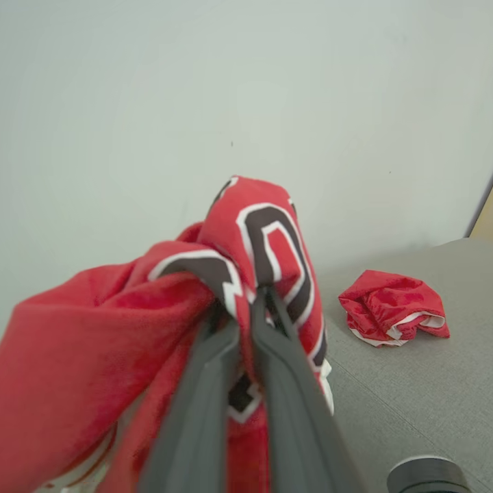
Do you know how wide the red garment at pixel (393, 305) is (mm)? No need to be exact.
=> Around 145 mm
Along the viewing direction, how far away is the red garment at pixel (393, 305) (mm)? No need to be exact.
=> Around 529 mm
